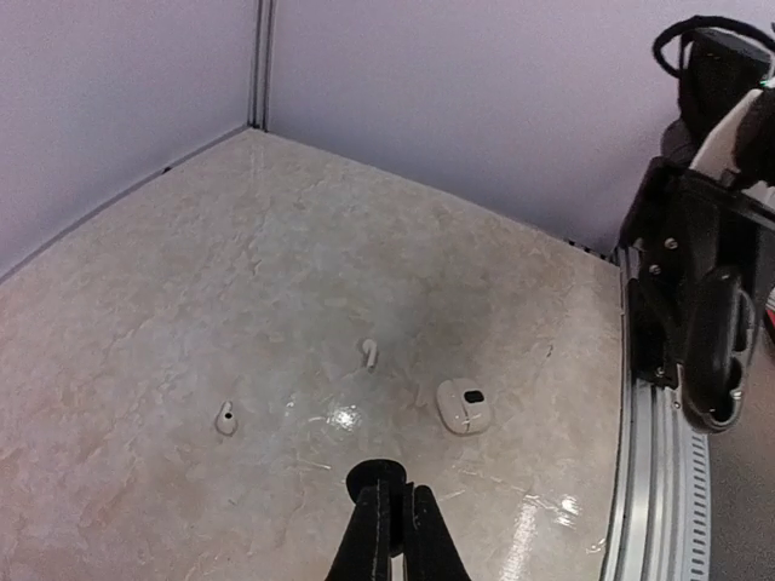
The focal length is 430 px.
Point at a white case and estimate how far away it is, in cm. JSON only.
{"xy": [463, 407], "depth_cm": 35.7}
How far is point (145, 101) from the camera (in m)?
0.531
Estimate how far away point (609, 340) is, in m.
0.485
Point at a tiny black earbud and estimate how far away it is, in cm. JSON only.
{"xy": [378, 479], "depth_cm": 9.5}
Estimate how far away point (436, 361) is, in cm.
41.9
